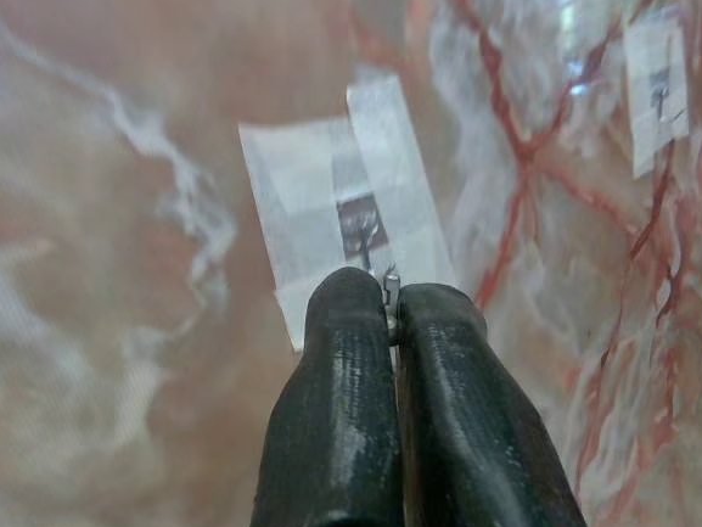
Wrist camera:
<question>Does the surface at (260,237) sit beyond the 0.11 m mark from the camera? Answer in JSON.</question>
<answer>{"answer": true}</answer>
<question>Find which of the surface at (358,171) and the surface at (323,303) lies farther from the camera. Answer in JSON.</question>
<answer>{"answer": "surface at (358,171)"}</answer>
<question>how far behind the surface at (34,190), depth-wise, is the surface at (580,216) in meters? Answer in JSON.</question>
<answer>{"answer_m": 0.176}</answer>
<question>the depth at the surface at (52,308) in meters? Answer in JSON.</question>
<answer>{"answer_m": 0.149}</answer>
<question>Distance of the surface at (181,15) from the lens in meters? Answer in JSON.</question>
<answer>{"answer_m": 0.165}</answer>
